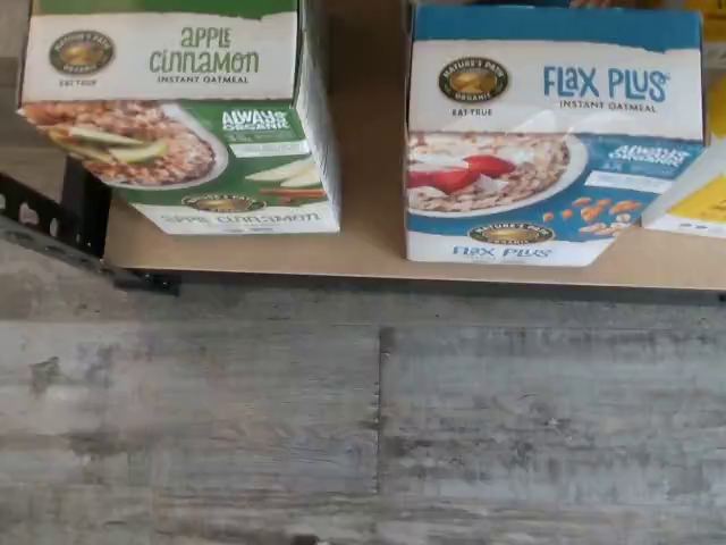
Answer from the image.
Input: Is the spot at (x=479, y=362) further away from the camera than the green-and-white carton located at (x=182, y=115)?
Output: Yep.
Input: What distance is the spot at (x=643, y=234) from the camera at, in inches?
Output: The spot at (x=643, y=234) sits about 19.0 inches away.
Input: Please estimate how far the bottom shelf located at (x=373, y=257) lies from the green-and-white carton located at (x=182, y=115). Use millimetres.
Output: Around 213 millimetres, point to point.
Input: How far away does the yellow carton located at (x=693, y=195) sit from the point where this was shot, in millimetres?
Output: Roughly 403 millimetres from the viewpoint.
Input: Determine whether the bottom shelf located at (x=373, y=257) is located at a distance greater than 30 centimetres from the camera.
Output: Yep.
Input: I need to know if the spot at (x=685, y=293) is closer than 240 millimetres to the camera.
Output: Nope.
